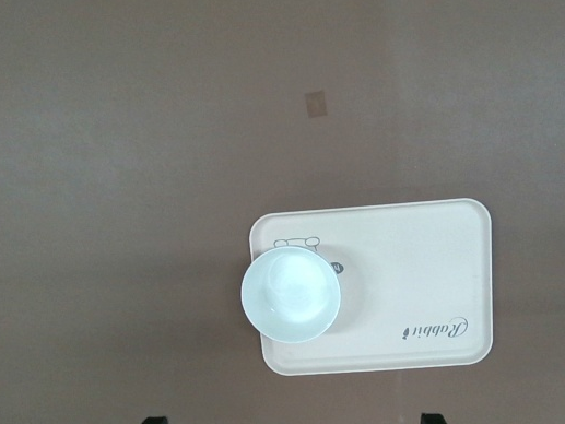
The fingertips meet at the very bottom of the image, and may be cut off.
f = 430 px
(1) Distance between end-effector fingertips and the tray @ <408, 270>? Use cm. A rough figure will do.
Solution: approximately 41 cm
